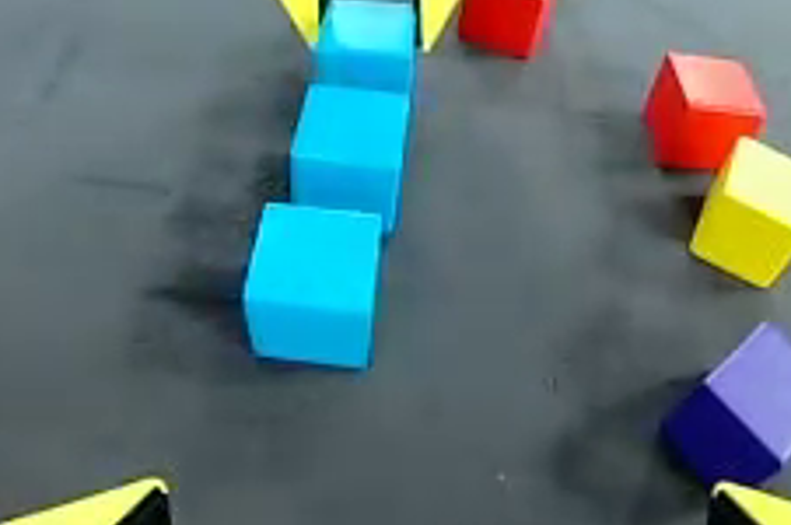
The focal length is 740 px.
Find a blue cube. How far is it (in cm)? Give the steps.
Location: (313, 271)
Edges: (304, 363), (319, 206)
Span in pixels = sqrt((319 - 304)^2 + (363 - 206)^2) = 158 px
Real span ≈ 4.0 cm
Depth = focal length * real span / span in pixels = 740 * 4.0 / 158 = 18.7 cm
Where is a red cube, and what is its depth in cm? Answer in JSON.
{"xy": [701, 106], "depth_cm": 23.1}
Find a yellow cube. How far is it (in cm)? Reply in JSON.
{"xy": [757, 218], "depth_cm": 20.7}
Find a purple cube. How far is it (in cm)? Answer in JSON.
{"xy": [747, 418], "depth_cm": 16.2}
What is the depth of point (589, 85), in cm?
27.6
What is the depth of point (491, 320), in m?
0.207
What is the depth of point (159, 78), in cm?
25.2
